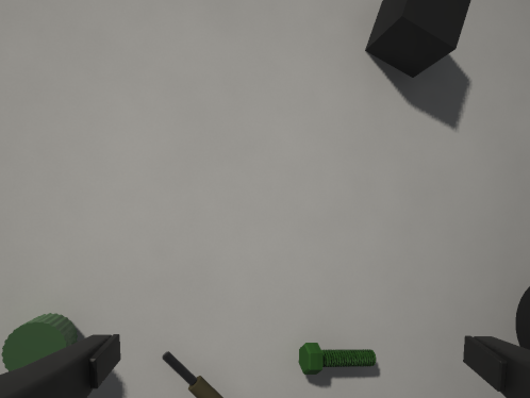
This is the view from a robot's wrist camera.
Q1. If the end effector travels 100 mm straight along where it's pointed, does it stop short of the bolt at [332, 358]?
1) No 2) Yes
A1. 1

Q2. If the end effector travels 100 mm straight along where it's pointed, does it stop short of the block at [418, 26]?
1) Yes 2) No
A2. 2

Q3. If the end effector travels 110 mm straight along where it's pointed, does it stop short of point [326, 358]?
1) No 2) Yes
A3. 1

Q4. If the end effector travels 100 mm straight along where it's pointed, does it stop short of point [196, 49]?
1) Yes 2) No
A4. 2

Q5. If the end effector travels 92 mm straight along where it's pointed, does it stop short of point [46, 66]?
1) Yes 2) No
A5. 2

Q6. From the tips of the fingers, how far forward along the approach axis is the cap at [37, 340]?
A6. 9 mm

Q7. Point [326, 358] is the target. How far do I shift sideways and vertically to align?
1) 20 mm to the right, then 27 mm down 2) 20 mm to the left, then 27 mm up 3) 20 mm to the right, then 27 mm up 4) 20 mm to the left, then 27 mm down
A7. 1

